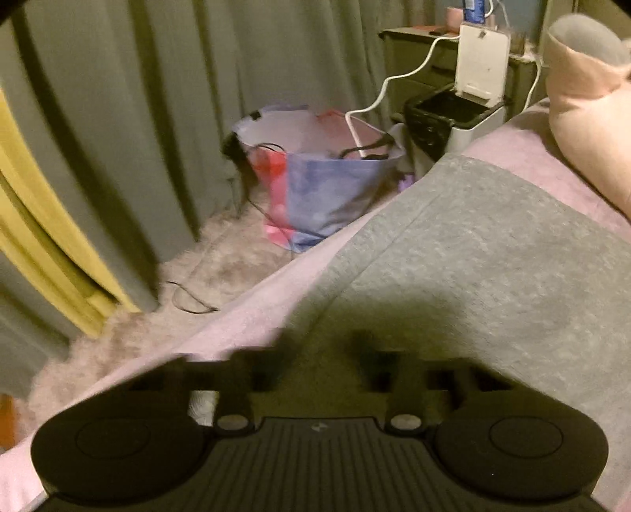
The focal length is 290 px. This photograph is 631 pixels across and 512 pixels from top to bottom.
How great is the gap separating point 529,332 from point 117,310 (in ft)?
3.815

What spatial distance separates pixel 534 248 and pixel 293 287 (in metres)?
0.171

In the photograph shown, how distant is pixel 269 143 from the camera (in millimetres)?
790

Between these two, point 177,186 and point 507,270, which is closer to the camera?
point 507,270

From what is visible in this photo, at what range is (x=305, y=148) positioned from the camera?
0.812 meters

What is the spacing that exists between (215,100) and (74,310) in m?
0.820

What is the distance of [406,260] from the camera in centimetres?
18.1

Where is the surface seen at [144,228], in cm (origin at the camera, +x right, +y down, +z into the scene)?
(-54.5, -12.0, 78.9)

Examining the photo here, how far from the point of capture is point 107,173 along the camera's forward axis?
24.52 inches

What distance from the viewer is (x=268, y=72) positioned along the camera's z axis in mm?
754

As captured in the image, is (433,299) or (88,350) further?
(88,350)

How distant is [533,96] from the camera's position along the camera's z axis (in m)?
0.578

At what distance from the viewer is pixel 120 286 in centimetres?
77.2

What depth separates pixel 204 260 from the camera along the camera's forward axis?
0.943 meters

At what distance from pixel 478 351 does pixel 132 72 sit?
2.828ft

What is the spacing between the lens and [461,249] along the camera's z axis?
176mm

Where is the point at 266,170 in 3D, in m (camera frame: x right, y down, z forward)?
(-0.153, -0.276, 0.797)

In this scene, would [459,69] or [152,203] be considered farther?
[152,203]

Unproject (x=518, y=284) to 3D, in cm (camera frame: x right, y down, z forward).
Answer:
(12.1, 1.1, 15.0)

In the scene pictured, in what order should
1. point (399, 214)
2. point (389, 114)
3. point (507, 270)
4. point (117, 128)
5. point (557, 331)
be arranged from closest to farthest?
point (557, 331)
point (507, 270)
point (399, 214)
point (117, 128)
point (389, 114)

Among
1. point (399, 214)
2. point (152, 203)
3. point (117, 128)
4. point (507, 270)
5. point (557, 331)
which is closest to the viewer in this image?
point (557, 331)

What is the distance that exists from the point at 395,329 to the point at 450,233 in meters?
0.080

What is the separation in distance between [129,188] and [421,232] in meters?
0.815
